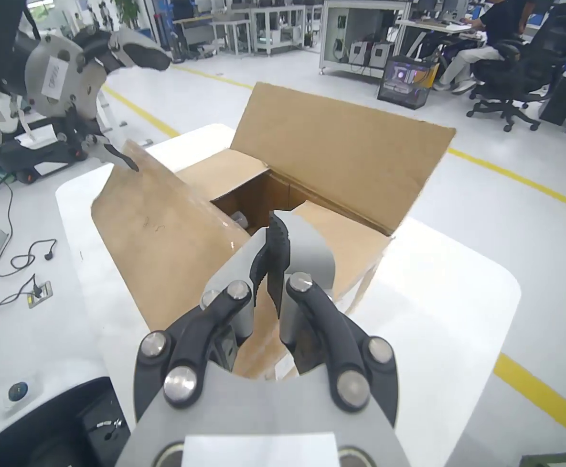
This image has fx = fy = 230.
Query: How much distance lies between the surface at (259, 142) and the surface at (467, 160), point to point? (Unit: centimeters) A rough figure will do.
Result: 208 centimeters
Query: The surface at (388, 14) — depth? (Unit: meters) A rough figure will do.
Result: 2.85 meters
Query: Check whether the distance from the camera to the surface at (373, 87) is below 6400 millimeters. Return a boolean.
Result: true
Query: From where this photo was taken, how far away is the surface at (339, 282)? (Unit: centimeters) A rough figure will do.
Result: 22 centimeters
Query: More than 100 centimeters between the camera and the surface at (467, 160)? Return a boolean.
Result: true
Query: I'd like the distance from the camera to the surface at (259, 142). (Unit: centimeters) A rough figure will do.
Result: 37 centimeters
